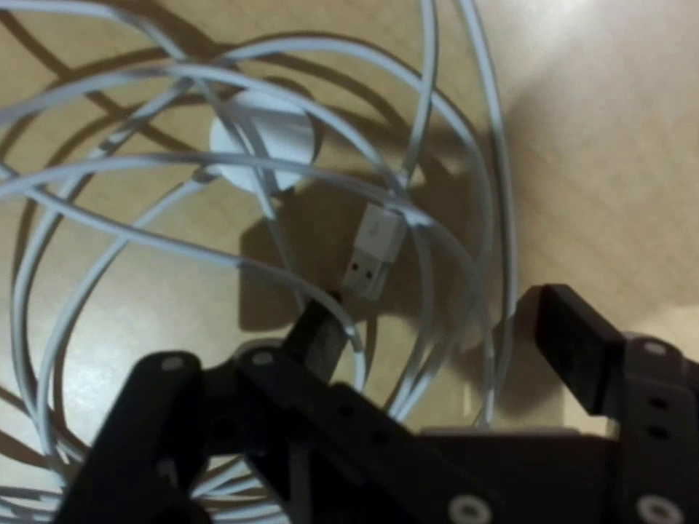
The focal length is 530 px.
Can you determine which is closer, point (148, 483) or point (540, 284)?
point (148, 483)

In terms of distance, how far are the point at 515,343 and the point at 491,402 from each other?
21 mm

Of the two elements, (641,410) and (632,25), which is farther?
(632,25)

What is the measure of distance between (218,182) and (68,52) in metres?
0.053

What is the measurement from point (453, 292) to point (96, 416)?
119 mm

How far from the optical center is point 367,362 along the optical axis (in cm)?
16.9

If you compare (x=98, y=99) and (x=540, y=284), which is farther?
(x=540, y=284)

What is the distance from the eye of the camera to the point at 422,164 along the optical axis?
160 millimetres

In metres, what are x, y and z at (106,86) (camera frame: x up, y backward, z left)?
(0.045, -0.138, 0.063)

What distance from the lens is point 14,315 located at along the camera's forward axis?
155mm

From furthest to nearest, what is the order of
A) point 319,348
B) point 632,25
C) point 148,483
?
point 632,25 > point 319,348 > point 148,483

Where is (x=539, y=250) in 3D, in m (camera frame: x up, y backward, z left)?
(0.004, -0.169, -0.060)

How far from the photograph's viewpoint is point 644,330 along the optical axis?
0.178 meters

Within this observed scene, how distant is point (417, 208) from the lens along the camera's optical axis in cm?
15.1

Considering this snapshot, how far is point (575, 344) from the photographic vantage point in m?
0.152

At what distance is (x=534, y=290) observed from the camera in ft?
0.563

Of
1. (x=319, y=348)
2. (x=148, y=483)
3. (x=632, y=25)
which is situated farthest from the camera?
(x=632, y=25)

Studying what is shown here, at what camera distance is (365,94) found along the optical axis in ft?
0.508

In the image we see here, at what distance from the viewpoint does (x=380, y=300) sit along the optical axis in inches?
6.50

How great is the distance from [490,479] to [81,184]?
130 millimetres

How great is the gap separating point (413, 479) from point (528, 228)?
111 millimetres

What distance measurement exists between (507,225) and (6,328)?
0.508 feet

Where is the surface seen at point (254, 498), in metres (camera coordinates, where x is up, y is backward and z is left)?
(-0.078, -0.174, 0.031)
